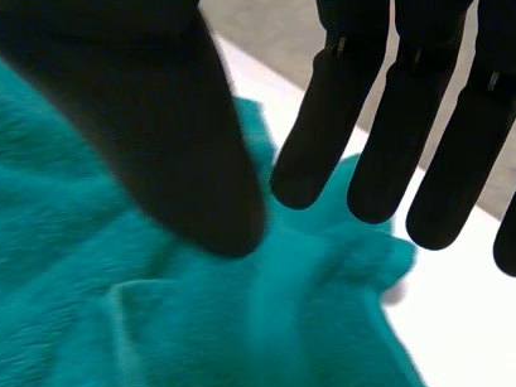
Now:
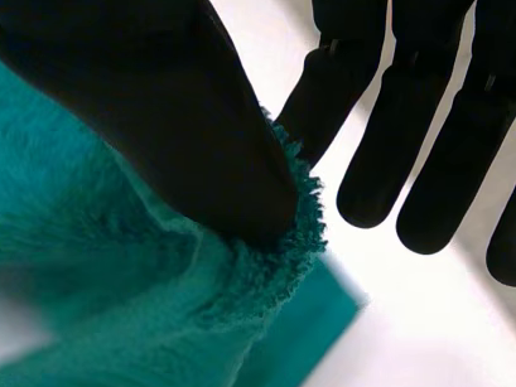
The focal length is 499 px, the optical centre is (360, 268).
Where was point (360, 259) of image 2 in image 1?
[465, 272]
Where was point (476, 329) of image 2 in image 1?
out of view
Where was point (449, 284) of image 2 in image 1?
out of view
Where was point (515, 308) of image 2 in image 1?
out of view
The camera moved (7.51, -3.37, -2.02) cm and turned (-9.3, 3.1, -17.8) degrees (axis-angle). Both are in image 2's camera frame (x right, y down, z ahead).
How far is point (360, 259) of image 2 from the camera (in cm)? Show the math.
In image 1: (465, 272)
Lens distortion: small
Without the rotation = (465, 272) rotated by (9.3, -3.1, 17.8) degrees = (444, 220)
Shift in x = 444 - 360 = 84 px
Pixels from centre = 444 - 360 = 84 px
Depth = (focal length * move right - pixels from centre * move ahead) / shift = (499 * 7.51 - 84 * (-2.02)) / 84 = (3747.49 - (-169.68)) / 84 = 3917.17 / 84 = 46.6 cm
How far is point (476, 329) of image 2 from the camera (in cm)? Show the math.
In image 1: out of view, so can't triangulate
Estimated depth ~ 55.0 cm
